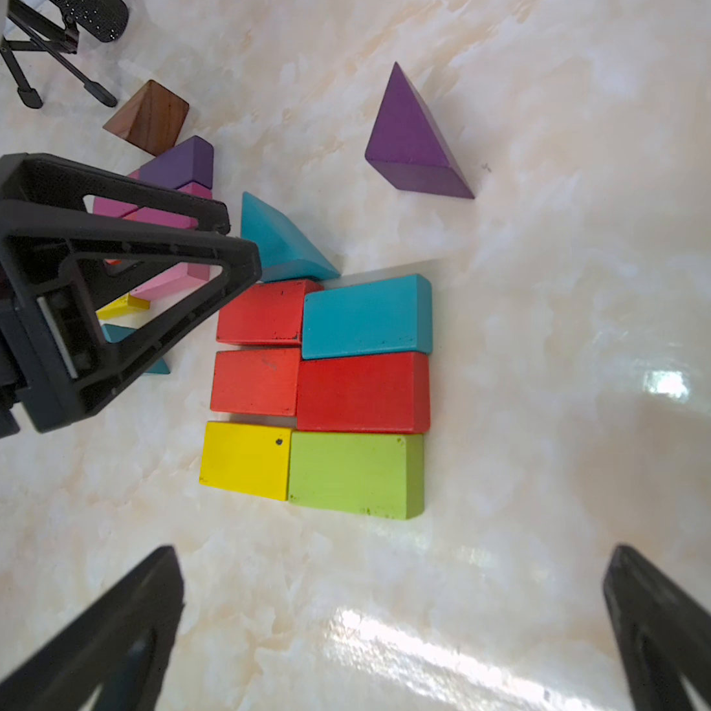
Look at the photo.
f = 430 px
For alignment with the green brick @ (352, 473), would you move the gripper left or right?
Left.

Are my finger tips less than 300 millimetres off from the yellow brick @ (244, 462)?
yes

gap between jaw tips and the rectangle @ (374, 317)? Roughly is fine.
The rectangle @ (374, 317) is 108 millimetres away.

If the end effector travels 300 millimetres straight along where it's pointed, does it stop short of the brown triangle @ (145, 123)?
no

